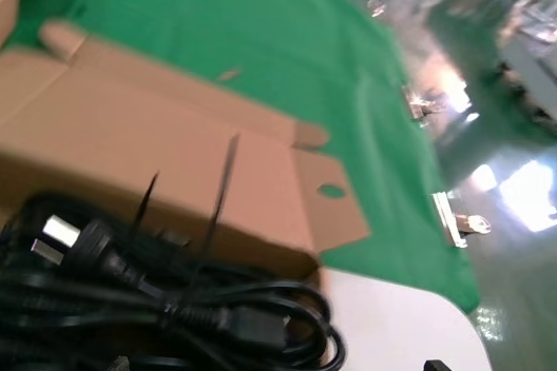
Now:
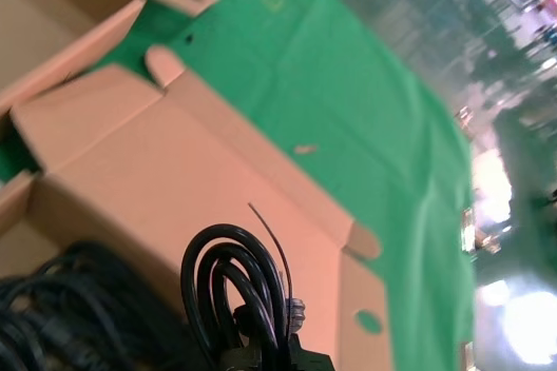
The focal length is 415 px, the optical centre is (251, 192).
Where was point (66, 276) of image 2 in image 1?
[32, 227]
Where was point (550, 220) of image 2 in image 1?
[505, 92]
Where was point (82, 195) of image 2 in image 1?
[16, 150]
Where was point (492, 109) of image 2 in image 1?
[419, 12]
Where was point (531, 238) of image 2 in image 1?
[494, 115]
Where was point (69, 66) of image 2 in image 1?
out of view
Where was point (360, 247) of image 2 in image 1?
[308, 139]
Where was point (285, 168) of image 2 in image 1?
[213, 94]
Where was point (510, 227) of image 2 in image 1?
[470, 108]
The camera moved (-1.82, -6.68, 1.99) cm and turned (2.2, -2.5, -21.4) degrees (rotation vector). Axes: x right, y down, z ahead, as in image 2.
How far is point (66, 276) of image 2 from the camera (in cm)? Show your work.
In image 1: (32, 227)
Lens distortion: small
With the camera's turn undone = (32, 227) rotated by (-2.2, 2.5, 21.4) degrees = (54, 164)
Shift in y = 164 - 276 = -112 px
Pixels from centre = 164 - 192 = -28 px
Depth = (focal length × move down - pixels from centre × move ahead) / shift = (415 × (-6.68) - (-28) × 1.99) / (-112) = (-2772.2 - (-55.72)) / (-112) = -2716.48 / (-112) = 24.3 cm
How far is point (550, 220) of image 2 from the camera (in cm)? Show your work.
In image 1: (505, 92)
Lens distortion: small
With the camera's turn undone = (505, 92) rotated by (-2.2, 2.5, 21.4) degrees = (546, 211)
Shift in y = 211 - 220 = -9 px, too small to triangulate
Depth ≈ 323.2 cm
